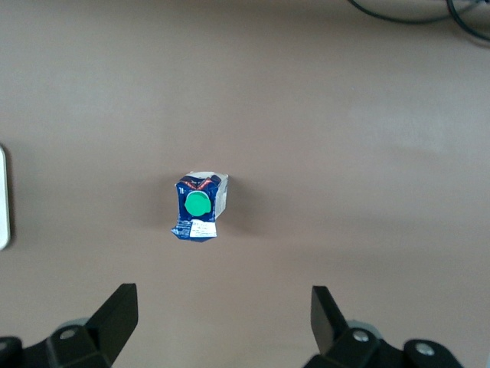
How much do the fingers need to go left or right to get in line with the milk at (200, 208)? Round it. Write numbers in words. Answer: five centimetres left
What's the approach-axis offset to the milk at (200, 208) from the fingertips? Round it. Write numbers in words. Answer: twenty-three centimetres
